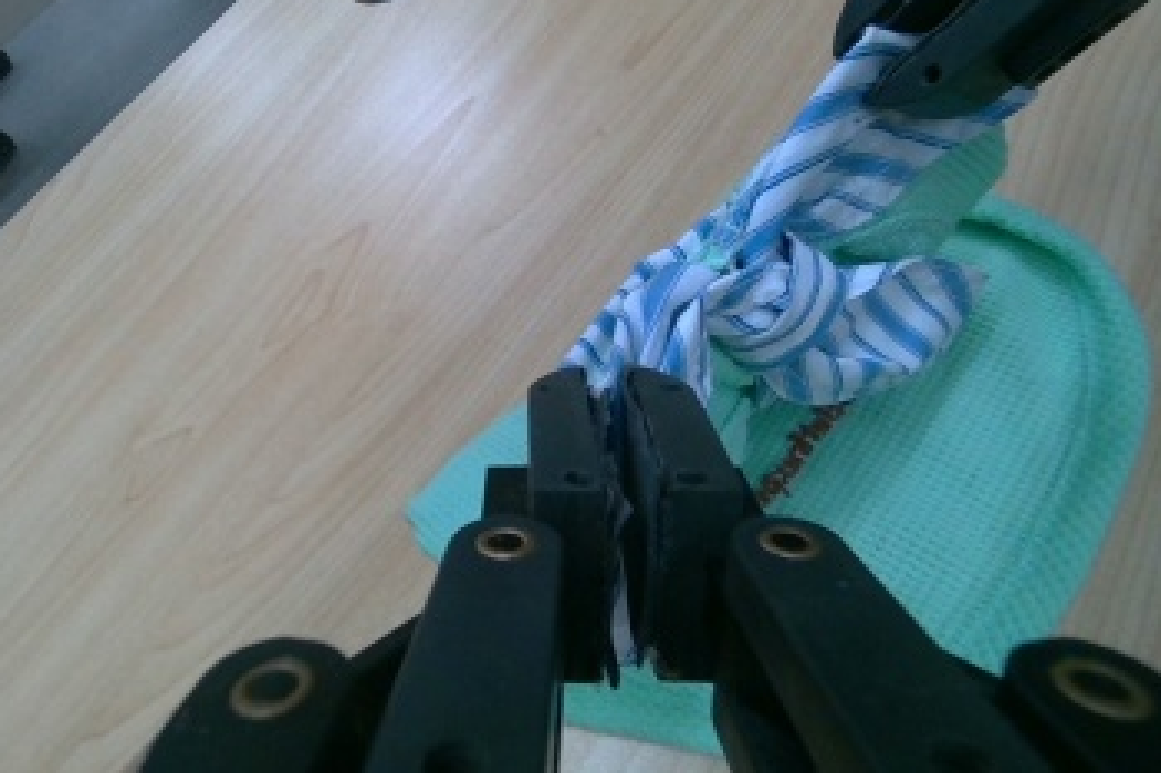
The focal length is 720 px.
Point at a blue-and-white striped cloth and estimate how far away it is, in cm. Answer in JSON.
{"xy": [807, 290], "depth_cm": 13.0}
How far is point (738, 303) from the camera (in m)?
0.123
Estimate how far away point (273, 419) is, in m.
0.244
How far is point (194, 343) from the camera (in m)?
0.272
